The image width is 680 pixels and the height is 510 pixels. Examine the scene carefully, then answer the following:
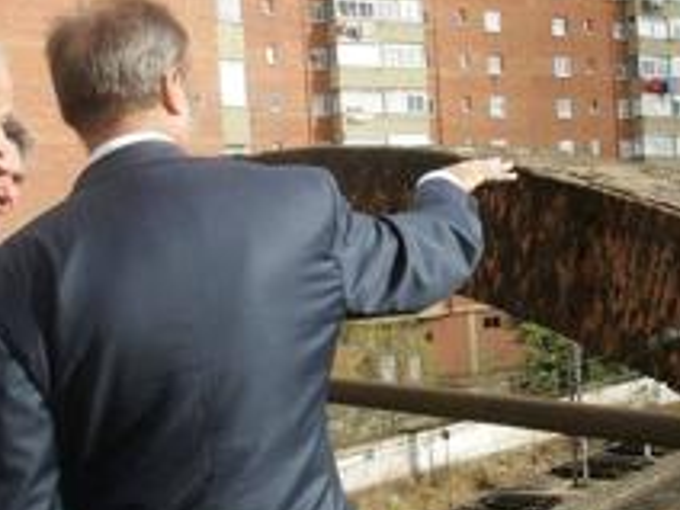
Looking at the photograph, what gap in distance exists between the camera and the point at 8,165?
2.37 m

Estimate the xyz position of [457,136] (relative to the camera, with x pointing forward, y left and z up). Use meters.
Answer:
(53.19, -5.07, 5.11)

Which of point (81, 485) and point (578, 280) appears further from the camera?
point (578, 280)

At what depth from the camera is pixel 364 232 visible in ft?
5.91

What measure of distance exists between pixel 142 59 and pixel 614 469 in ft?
81.4

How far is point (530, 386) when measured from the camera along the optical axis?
3216 centimetres

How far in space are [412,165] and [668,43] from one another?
56.5 meters

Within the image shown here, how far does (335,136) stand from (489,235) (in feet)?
146

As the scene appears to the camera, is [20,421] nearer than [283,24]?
Yes

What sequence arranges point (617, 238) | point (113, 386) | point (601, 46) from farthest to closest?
point (601, 46) → point (617, 238) → point (113, 386)

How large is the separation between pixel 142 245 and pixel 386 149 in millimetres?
3208

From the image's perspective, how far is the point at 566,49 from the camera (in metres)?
55.8

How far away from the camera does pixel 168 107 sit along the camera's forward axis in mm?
1875

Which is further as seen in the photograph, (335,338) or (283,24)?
(283,24)

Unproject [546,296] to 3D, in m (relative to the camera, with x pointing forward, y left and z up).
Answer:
(4.46, -0.75, -0.15)

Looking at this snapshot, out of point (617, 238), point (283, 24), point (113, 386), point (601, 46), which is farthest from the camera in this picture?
point (601, 46)

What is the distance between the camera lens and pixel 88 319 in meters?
1.67

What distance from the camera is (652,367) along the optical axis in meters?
4.20

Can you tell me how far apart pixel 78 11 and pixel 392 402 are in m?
1.03

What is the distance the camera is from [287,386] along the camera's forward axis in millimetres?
1705

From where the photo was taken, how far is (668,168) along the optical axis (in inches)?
193

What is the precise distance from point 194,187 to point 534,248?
2.91m

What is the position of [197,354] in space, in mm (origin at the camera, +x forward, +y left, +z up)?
(1659, 180, -129)
